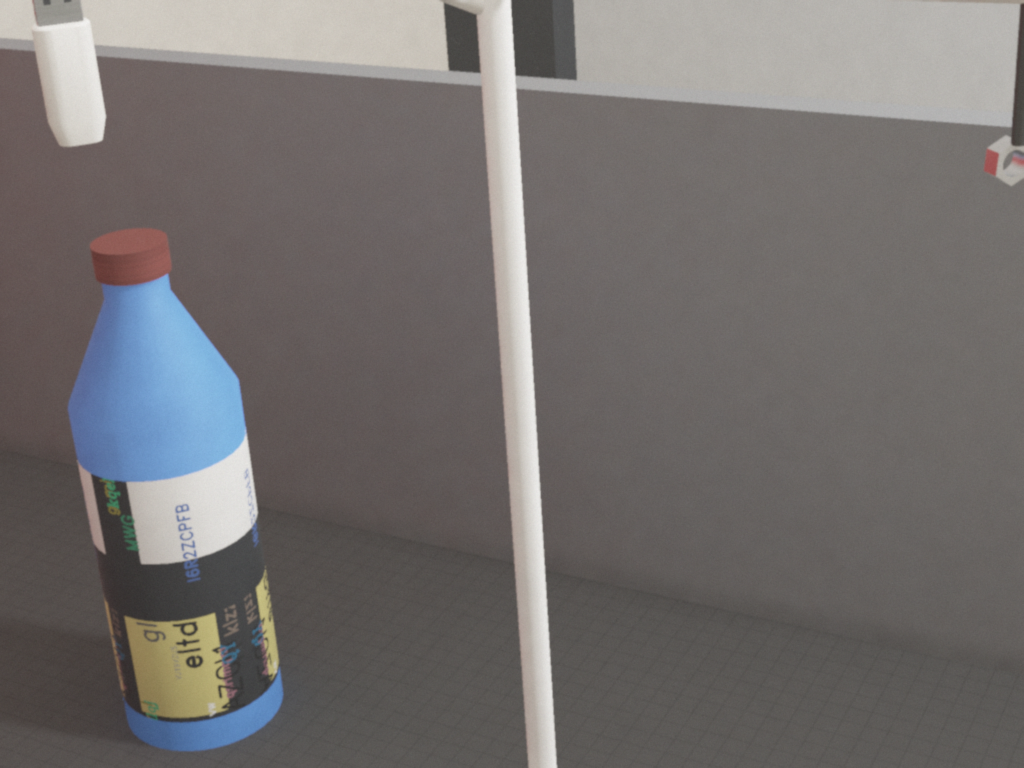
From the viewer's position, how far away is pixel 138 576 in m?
0.680

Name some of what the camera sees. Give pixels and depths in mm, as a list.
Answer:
- bottle (172, 510): 666 mm
- nut (997, 159): 389 mm

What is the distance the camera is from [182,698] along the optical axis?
704 mm

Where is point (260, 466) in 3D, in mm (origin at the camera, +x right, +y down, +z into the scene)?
(-140, 46, 926)

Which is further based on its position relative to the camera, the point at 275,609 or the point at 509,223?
the point at 275,609

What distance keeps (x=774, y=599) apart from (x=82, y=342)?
423mm

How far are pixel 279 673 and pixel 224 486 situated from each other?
0.111 meters

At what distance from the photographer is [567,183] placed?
2.491 feet

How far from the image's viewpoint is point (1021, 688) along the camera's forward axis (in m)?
0.720

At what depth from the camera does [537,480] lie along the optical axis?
0.541m

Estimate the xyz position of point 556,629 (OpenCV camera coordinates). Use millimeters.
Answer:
(21, 116, 784)

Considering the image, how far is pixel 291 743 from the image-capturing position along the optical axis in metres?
0.716

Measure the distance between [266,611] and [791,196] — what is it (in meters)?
0.288

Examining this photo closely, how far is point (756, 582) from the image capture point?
799 mm

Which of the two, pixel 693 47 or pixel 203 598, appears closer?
pixel 203 598

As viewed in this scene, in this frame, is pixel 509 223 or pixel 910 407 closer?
pixel 509 223

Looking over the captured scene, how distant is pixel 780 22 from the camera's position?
380.2 centimetres

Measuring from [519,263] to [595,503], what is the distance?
335 mm
